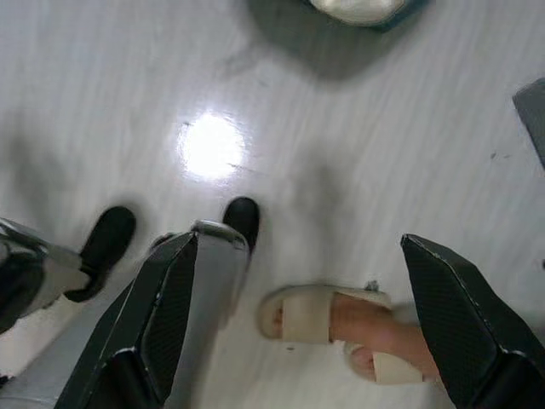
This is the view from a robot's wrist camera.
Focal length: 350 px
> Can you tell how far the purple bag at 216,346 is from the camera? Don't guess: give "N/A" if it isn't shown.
N/A
> Point to a beige sandal, then give the depth in inches. Don't guess: give "N/A" if it isn't shown.
307,317, 25.1 inches
